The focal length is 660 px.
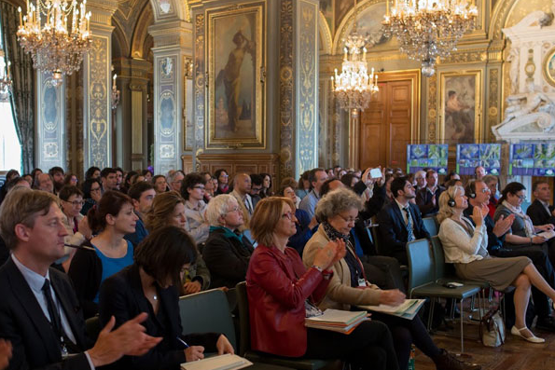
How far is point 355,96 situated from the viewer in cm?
1579

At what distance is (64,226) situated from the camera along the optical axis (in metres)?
2.38

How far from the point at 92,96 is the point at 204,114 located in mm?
3255

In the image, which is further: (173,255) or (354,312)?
(354,312)

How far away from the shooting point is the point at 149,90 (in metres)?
22.5

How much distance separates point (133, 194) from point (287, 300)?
2.49 meters

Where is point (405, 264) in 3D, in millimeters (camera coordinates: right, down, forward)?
(1181, 738, 6215)

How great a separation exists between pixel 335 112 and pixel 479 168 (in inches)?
284

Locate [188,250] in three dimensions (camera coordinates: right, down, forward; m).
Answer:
(-0.36, 0.27, 2.69)

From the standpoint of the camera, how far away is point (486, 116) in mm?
15472

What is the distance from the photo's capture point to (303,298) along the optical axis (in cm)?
334

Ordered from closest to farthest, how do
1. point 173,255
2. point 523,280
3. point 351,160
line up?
point 173,255 → point 523,280 → point 351,160

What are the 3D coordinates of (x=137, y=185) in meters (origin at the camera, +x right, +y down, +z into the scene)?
(-1.15, 0.00, 5.37)

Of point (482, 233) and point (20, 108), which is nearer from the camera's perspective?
point (482, 233)

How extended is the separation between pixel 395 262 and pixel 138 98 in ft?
55.1

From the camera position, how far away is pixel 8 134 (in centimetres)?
1919

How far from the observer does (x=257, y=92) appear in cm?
1011

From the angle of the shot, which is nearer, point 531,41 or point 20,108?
point 531,41

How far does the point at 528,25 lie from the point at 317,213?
492 inches

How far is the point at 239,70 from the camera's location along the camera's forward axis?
10301mm

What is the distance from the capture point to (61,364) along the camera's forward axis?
2.12 metres

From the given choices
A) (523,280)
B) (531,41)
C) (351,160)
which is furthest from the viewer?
(351,160)

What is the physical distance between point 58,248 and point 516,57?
14.5m
